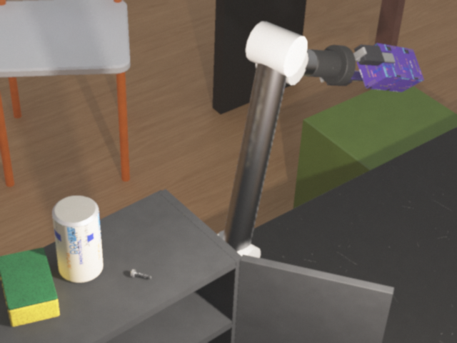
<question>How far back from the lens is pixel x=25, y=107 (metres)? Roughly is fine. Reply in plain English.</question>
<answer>It's about 3.3 m away.</answer>
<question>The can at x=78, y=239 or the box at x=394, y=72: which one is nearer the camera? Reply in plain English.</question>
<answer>I'd say the can.</answer>
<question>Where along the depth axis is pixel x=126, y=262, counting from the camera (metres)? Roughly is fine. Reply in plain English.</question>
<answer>About 1.4 m from the camera.</answer>
